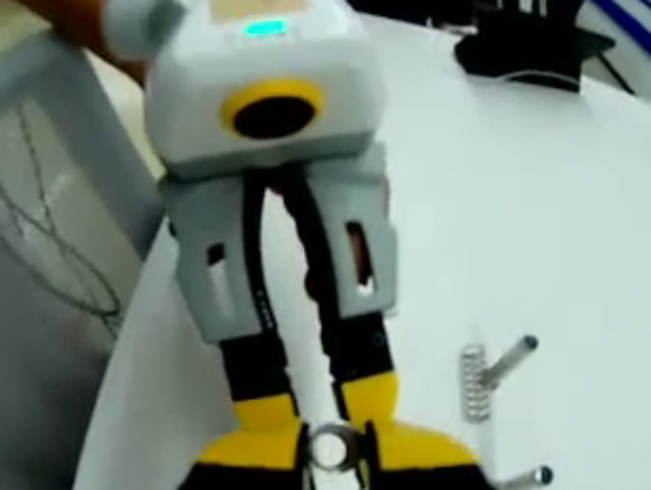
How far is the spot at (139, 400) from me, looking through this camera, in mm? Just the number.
235
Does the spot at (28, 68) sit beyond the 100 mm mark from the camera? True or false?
True.
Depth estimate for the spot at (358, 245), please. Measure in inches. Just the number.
6.3
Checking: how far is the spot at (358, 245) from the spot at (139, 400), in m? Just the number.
0.171
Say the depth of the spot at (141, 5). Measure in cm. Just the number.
9.9
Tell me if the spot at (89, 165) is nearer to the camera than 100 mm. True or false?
False.
